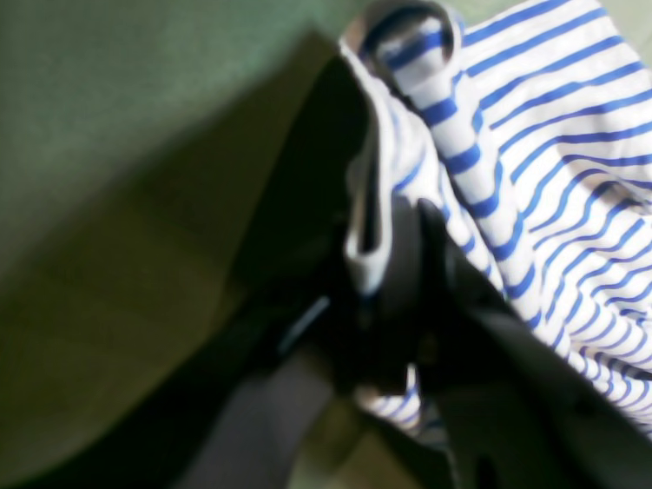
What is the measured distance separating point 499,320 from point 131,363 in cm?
14.2

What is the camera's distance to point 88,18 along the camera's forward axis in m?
0.159

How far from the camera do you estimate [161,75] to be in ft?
0.560

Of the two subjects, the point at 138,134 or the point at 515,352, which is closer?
the point at 515,352

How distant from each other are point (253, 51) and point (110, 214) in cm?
7.9

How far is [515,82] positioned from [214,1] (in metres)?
0.133

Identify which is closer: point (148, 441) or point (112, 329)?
point (148, 441)

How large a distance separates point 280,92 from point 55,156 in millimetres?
81

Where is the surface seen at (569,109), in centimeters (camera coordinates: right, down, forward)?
(11.8, -6.5, 21.6)

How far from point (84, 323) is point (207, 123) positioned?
0.081 metres

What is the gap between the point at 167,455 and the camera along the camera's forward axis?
0.055 m

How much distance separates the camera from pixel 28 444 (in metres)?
0.164

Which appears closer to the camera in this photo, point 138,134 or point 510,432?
point 510,432

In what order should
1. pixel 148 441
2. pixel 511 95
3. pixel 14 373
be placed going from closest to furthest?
pixel 148 441, pixel 14 373, pixel 511 95

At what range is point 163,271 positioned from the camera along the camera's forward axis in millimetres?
178

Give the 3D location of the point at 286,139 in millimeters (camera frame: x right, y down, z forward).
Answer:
(-15, -42, 194)

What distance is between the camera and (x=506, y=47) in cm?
21.4

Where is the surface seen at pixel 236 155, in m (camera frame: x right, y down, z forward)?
(-0.033, -0.034, 0.186)

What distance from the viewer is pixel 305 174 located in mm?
191

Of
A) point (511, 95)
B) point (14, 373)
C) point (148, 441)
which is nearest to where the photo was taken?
point (148, 441)

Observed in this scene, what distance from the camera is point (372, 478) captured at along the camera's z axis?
23.3cm

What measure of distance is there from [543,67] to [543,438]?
0.205 meters

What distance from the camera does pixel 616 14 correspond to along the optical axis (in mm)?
284
